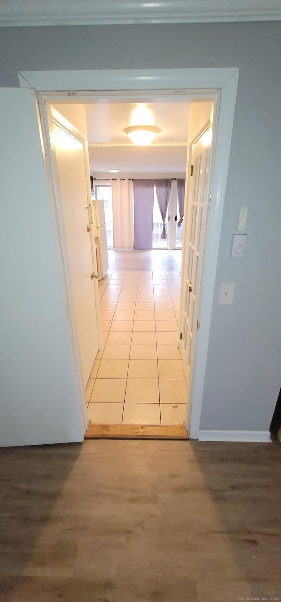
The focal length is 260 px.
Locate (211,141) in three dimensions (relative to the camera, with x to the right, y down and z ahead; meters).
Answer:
(0.33, -0.73, 1.21)

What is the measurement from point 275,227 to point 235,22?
0.81m

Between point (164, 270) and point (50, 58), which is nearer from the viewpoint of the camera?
point (50, 58)

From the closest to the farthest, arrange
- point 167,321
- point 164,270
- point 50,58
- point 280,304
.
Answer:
point 50,58, point 280,304, point 167,321, point 164,270

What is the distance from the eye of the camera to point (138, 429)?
185cm

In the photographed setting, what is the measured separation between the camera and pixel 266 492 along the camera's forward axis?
148 centimetres

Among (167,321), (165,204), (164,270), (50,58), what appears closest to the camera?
(50,58)

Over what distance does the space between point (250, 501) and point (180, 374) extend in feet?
3.58

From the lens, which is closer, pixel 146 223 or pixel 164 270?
pixel 164 270

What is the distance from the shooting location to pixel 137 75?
41.7 inches

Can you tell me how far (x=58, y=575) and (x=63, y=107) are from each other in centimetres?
240

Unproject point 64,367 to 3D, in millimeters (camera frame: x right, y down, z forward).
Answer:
(-444, 388, 1545)

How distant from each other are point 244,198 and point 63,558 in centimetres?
186

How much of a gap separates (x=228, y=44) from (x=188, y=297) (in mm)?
1653

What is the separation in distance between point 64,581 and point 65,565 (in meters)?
0.05

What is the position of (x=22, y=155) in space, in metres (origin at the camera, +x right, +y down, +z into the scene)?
(-0.51, -0.63, 1.13)

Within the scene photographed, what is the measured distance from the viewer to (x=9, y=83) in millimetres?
1083

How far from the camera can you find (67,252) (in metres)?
1.44

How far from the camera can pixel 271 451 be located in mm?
1713

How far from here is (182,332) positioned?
104 inches

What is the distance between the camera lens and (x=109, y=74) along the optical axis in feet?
3.48

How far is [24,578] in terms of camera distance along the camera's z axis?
1.15 metres
